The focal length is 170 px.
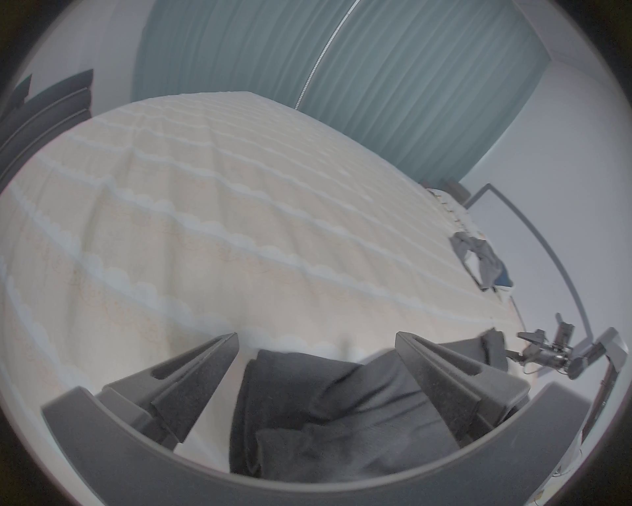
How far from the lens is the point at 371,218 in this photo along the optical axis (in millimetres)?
305

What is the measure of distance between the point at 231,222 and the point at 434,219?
754 millimetres

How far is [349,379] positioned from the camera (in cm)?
11.1

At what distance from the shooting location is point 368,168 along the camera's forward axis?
58.1 centimetres

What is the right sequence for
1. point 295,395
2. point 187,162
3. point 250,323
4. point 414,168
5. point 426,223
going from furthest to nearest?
point 414,168
point 426,223
point 187,162
point 250,323
point 295,395

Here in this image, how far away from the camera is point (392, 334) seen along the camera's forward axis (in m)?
0.164

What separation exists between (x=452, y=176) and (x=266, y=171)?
78.95 inches

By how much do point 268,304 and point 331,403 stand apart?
0.086m

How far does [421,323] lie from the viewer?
19.6cm

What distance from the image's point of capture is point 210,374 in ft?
0.198

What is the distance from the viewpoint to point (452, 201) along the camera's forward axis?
1033 millimetres

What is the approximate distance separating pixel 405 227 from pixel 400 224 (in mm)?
20

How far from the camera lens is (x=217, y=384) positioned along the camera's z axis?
6.4 centimetres

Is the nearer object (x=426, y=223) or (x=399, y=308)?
(x=399, y=308)

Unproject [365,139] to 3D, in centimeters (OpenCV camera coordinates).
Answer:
(41.6, -92.0, 120.6)

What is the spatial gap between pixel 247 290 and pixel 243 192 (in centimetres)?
12.4

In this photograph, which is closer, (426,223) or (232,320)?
(232,320)

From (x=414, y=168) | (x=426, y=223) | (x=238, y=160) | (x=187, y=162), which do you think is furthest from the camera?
(x=414, y=168)

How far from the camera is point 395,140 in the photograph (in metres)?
1.184

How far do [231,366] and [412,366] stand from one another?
105mm

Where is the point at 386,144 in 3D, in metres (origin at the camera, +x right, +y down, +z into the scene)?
(0.598, -0.910, 1.218)

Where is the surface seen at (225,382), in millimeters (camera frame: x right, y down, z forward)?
(-54, 78, 81)

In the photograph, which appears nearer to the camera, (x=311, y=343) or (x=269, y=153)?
(x=311, y=343)
